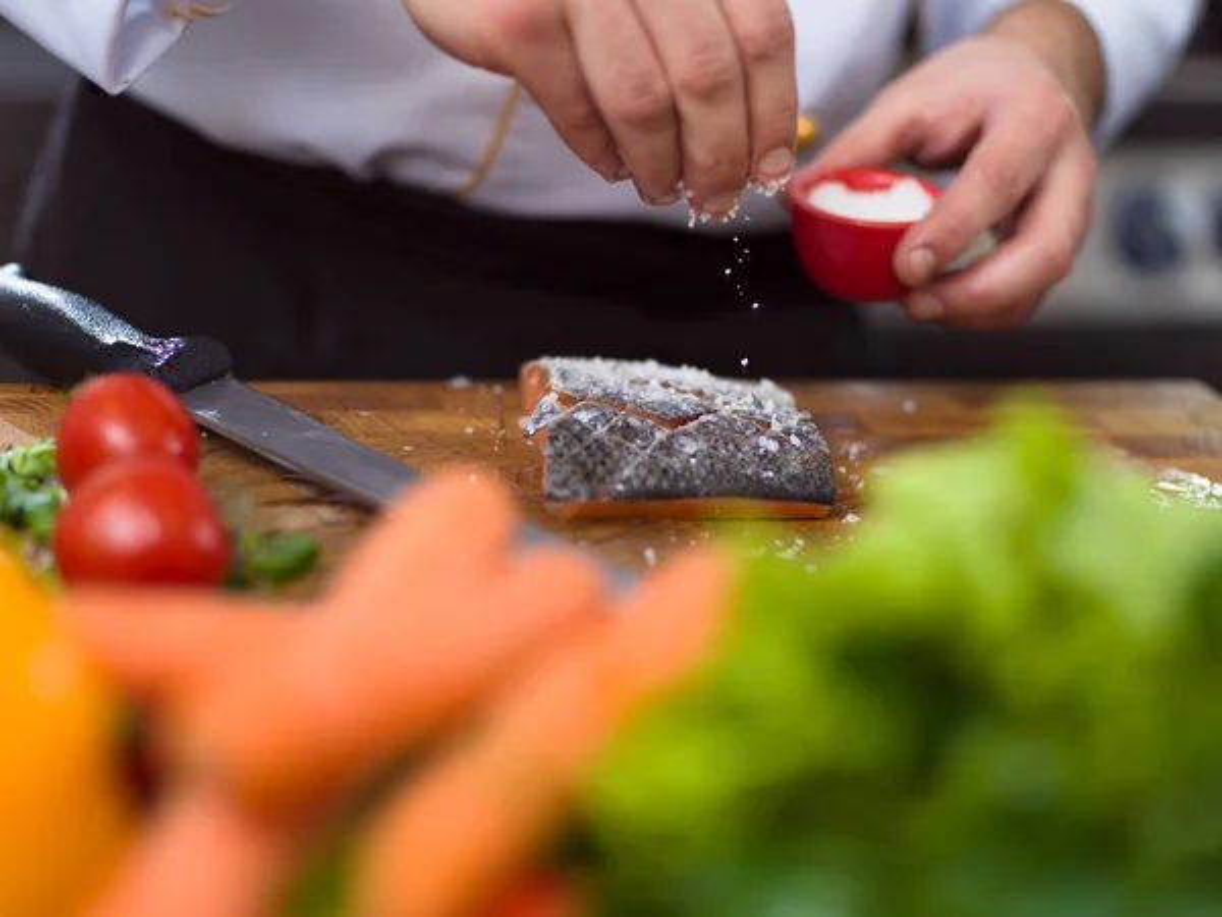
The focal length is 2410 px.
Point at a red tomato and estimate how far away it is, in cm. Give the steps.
Position in the image: (141, 526)
Edges: (56, 524), (227, 532)
Span in pixels = sqrt((227 - 56)**2 + (532 - 524)**2) = 171 px
Real span ~ 4.2 cm
Distance = focal length * real span / span in pixels = 2410 * 4.2 / 171 = 59.2 cm
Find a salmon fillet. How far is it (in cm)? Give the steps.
Position in the image: (671, 443)
Edges: (528, 418), (834, 475)
Span in pixels = sqrt((834 - 528)**2 + (475 - 418)**2) = 311 px
Real span ~ 9.5 cm
Distance = focal length * real span / span in pixels = 2410 * 9.5 / 311 = 73.6 cm
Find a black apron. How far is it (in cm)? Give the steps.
Position in the image: (396, 265)
Edges: (29, 210), (866, 345)
Span in pixels = sqrt((866 - 29)**2 + (345 - 210)**2) = 848 px
Real span ~ 31.7 cm
Distance = focal length * real span / span in pixels = 2410 * 31.7 / 848 = 90.1 cm
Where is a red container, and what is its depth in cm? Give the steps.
Position in the image: (850, 239)
Edges: (827, 172), (872, 300)
Span in pixels = sqrt((872 - 827)**2 + (300 - 172)**2) = 136 px
Real span ~ 4.7 cm
Distance = focal length * real span / span in pixels = 2410 * 4.7 / 136 = 83.3 cm
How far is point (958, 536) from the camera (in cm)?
45.5
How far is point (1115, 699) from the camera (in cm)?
44.5
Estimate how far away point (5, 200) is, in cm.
115.1
